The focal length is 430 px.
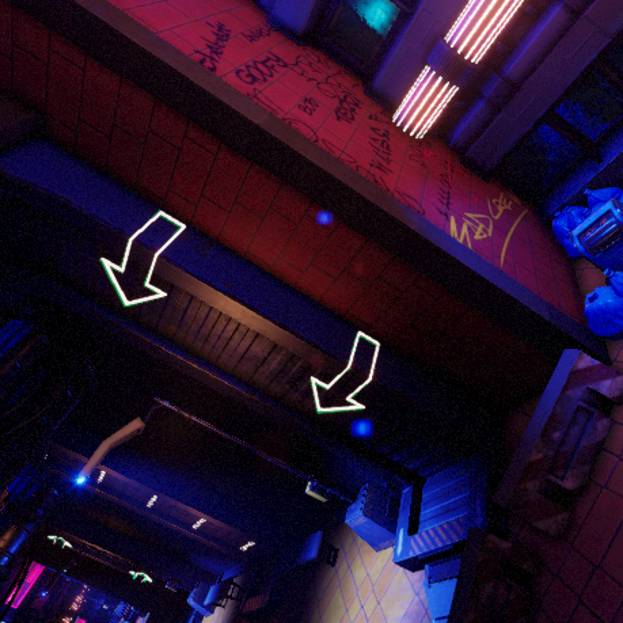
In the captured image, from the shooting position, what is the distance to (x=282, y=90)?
6.98 metres

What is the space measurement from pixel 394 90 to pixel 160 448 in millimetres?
11160

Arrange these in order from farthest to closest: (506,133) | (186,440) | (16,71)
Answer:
(186,440), (506,133), (16,71)

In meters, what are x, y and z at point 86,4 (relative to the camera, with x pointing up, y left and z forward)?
(3.70, 2.70, 5.41)

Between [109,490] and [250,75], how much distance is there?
13.2 meters

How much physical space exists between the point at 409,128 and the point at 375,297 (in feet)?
12.1

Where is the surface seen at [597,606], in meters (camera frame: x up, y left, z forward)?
(-3.43, -3.34, 4.87)

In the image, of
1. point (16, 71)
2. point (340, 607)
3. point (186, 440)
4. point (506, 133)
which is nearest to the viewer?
point (16, 71)

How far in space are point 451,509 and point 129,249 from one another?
7043 mm

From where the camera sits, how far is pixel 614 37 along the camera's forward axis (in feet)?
24.2

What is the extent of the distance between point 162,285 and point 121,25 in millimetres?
3643

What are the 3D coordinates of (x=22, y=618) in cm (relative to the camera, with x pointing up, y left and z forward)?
(-2089, 1957, 3123)

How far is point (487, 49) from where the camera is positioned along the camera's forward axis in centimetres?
749

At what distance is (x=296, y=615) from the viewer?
11455mm

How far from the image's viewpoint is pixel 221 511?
1339cm

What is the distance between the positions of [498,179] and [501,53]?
2.51 m

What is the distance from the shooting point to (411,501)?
8645 millimetres

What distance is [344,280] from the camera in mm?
7150

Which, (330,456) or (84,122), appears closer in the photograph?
(84,122)

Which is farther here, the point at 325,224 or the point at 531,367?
the point at 531,367

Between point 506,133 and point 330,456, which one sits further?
point 330,456

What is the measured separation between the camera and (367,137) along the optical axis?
24.4ft

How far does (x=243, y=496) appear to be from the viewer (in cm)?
1354
